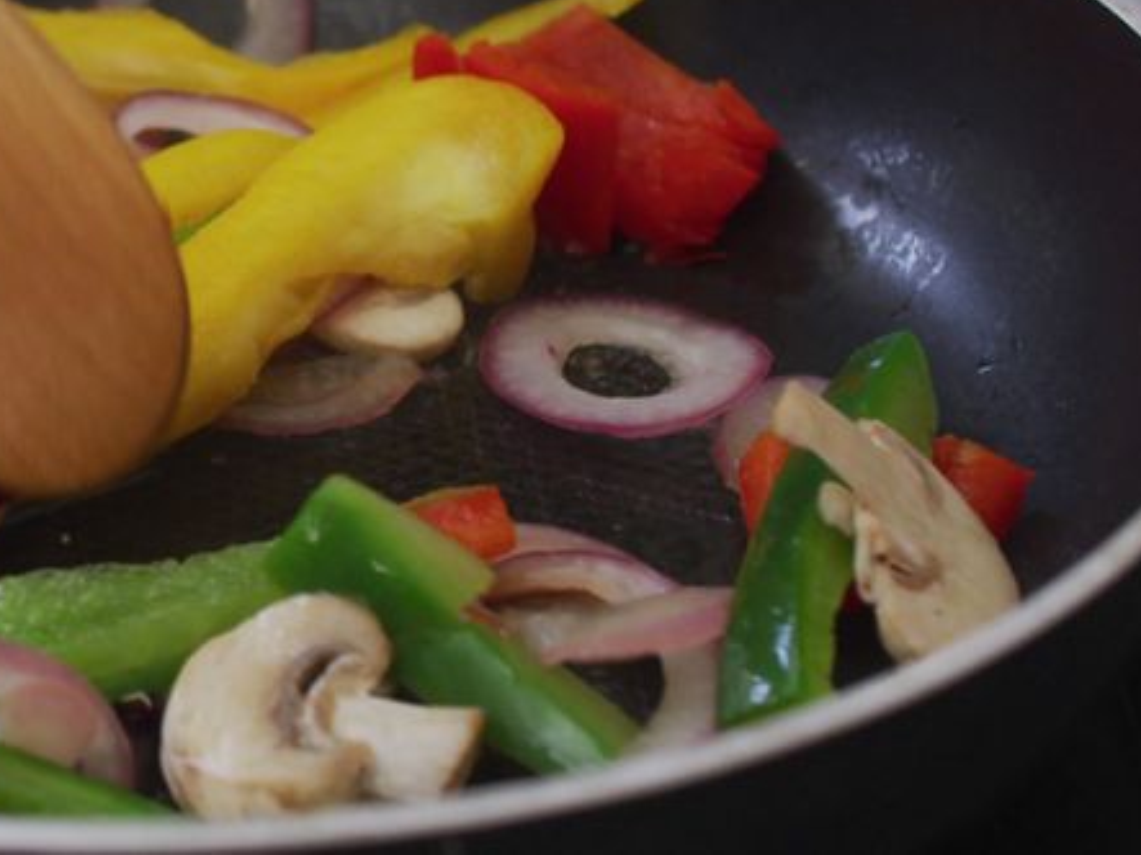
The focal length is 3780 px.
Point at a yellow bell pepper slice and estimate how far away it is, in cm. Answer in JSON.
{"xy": [279, 86], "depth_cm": 54.4}
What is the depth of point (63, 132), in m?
0.431
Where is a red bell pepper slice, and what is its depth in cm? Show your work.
Location: (652, 142)
Opposite edges: (521, 39), (732, 212)
Size in the image = √((732 - 521)² + (212 - 39)²) = 273 px
Real size ≈ 3.8 cm
Distance from the camera = focal length · real size / size in the image = 3780 · 3.8 / 273 = 52.6 cm
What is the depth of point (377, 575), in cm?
42.1
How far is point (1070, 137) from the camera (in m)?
0.494
